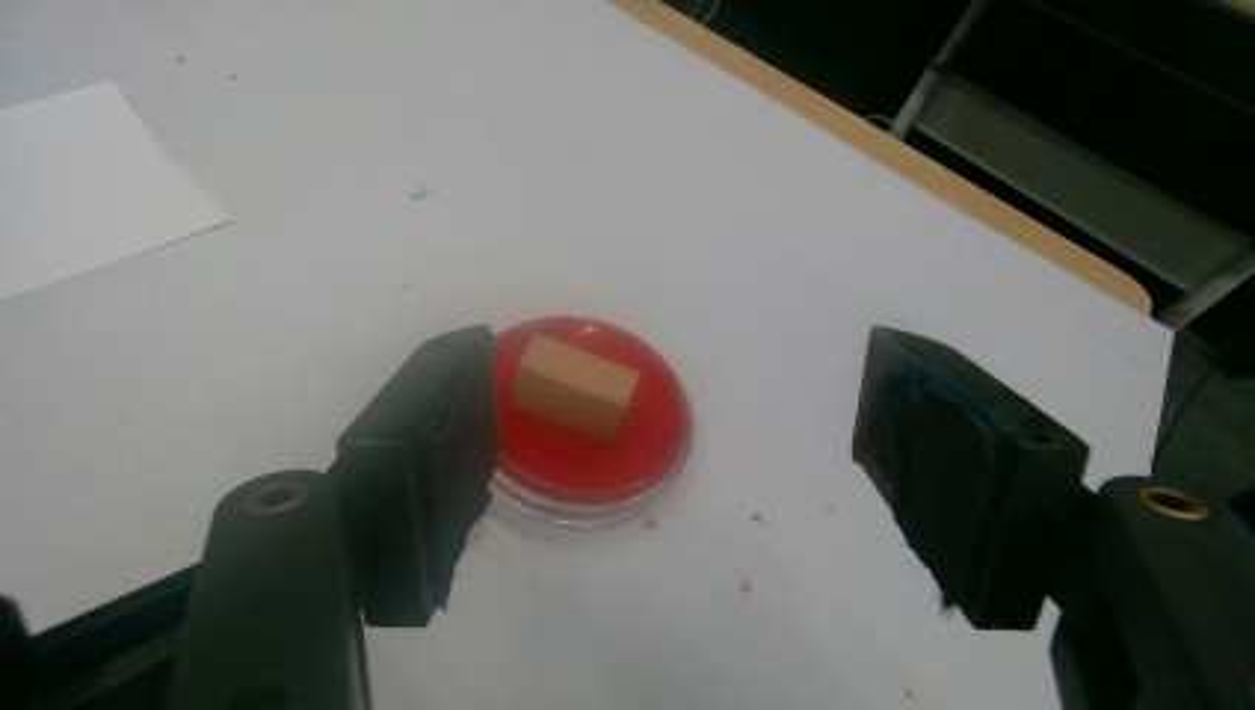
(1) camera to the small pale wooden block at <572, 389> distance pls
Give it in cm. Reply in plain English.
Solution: The small pale wooden block at <572, 389> sits about 19.3 centimetres away.
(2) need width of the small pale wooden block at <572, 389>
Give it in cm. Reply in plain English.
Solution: Maybe 2.4 centimetres.
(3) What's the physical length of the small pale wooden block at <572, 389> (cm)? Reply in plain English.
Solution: Somewhere around 3.4 centimetres.
